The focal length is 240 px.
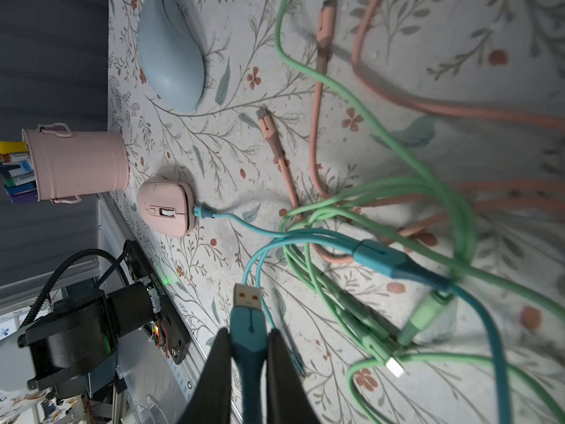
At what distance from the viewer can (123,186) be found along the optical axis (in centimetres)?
36.9

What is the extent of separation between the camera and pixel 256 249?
207mm

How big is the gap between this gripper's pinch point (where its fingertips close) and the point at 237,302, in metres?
0.016

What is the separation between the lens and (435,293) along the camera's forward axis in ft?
0.402

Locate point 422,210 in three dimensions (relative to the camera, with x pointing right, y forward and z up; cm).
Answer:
(6.8, 12.8, 0.1)

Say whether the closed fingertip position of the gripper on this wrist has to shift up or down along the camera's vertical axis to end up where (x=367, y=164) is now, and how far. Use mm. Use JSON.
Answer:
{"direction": "up", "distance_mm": 74}

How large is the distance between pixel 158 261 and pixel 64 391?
169 mm

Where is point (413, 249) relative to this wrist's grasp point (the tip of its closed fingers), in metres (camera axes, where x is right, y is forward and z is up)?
(0.073, 0.027, 0.033)

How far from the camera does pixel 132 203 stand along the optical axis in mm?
372

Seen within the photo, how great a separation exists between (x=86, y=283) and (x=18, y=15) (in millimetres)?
620

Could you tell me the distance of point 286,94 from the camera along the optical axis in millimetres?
162

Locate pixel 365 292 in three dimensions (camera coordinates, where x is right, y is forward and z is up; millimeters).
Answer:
(49, 155, -46)

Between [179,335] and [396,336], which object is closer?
[396,336]

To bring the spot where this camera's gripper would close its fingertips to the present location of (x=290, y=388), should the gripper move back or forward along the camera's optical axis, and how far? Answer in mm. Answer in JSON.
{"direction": "back", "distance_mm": 29}

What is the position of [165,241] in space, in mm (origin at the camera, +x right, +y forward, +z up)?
(-167, 319, -38)

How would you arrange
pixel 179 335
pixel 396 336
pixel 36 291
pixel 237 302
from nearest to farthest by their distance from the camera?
1. pixel 237 302
2. pixel 396 336
3. pixel 179 335
4. pixel 36 291

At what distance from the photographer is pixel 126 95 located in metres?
0.317

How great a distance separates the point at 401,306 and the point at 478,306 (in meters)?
0.038

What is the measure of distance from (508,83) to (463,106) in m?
0.014

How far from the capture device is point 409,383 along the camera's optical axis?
0.488ft

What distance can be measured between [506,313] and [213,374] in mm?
126

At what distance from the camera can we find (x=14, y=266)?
1.489 feet

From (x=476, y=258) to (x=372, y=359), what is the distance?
0.082 metres

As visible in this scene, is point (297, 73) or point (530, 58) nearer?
point (530, 58)

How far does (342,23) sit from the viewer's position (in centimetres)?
13.3

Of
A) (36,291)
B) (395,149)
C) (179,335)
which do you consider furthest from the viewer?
(36,291)

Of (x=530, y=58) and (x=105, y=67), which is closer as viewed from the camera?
(x=530, y=58)
